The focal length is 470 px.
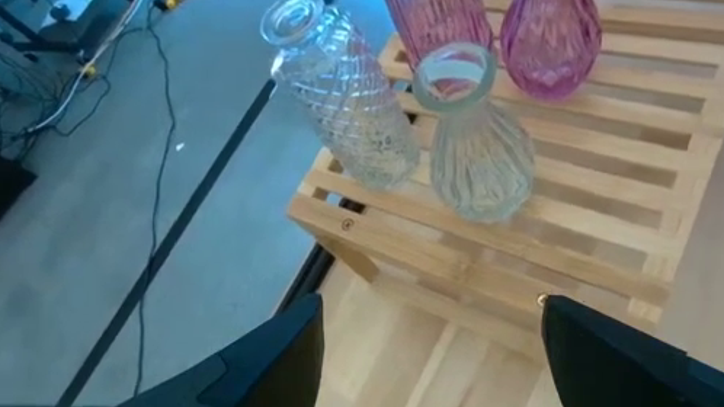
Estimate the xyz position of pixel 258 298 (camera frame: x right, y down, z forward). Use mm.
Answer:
(-343, 318, 1571)

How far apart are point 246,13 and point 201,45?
27.4 centimetres

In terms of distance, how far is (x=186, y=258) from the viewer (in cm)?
178.2

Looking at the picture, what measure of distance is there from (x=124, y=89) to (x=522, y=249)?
2646mm

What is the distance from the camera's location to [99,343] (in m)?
1.75

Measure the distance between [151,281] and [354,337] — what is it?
1.55m

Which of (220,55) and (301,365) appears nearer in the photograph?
(301,365)

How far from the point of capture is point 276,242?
165.7cm

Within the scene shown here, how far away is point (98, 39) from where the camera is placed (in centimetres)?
282.4

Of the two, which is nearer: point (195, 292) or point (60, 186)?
point (195, 292)

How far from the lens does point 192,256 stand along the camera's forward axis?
5.819 feet

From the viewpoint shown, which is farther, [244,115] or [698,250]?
[244,115]

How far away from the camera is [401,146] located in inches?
12.20

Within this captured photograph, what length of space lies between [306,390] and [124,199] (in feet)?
7.34

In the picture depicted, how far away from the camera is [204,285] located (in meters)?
1.69

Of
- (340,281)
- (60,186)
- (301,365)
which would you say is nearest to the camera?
(301,365)

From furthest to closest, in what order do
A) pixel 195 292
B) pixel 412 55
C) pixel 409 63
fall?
1. pixel 195 292
2. pixel 409 63
3. pixel 412 55

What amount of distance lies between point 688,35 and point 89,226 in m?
2.28

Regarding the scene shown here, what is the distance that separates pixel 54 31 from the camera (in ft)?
9.19

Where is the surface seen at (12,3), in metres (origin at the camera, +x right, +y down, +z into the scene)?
(-2.274, -1.298, 3.262)

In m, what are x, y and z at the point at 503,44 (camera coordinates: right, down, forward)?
(0.089, -0.099, 0.295)

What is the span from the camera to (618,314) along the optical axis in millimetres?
236

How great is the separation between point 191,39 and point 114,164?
753mm
